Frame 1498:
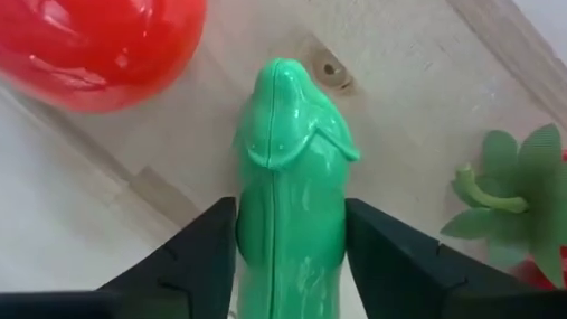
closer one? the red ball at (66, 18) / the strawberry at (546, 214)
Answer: red ball
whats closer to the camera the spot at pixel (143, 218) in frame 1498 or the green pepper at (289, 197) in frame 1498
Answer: green pepper at (289, 197) in frame 1498
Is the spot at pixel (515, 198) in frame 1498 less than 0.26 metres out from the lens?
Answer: yes
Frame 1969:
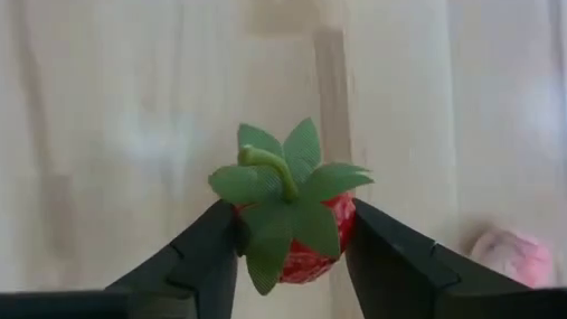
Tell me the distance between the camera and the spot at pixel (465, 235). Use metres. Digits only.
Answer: 0.16
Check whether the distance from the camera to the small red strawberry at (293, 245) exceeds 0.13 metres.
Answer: no
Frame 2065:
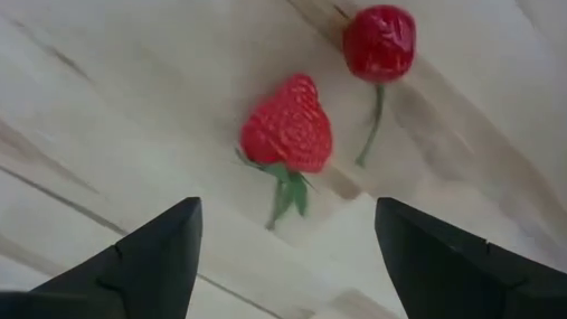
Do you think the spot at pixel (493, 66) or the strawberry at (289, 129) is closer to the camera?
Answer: strawberry at (289, 129)
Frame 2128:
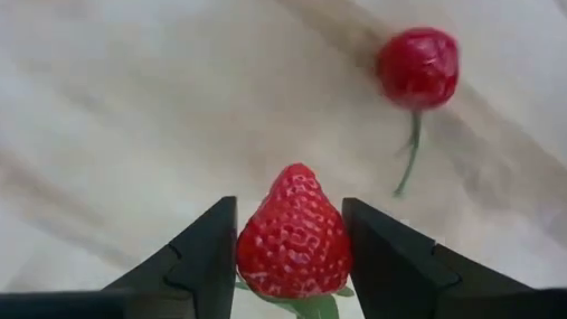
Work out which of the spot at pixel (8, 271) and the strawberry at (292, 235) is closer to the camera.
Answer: strawberry at (292, 235)
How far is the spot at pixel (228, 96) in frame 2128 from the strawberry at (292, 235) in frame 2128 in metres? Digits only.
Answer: 0.06
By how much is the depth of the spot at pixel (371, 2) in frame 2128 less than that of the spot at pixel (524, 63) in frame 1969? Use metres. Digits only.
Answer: 0.04
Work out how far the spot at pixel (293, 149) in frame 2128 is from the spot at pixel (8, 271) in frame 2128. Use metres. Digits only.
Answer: 0.13
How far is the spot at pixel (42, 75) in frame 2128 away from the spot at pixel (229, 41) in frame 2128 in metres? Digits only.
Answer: 0.06
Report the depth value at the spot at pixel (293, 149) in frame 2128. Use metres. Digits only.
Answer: 0.14
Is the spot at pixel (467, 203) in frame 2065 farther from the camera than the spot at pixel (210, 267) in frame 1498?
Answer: yes
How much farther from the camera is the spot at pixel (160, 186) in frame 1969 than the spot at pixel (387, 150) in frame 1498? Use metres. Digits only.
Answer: 0.02
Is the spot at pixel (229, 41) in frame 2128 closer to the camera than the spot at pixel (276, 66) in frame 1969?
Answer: yes
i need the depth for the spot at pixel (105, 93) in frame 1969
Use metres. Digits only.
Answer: 0.13
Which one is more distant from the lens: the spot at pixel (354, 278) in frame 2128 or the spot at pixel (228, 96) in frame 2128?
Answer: spot at pixel (228, 96) in frame 2128
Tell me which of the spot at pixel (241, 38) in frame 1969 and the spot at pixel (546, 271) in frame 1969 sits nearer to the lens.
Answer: spot at pixel (241, 38) in frame 1969
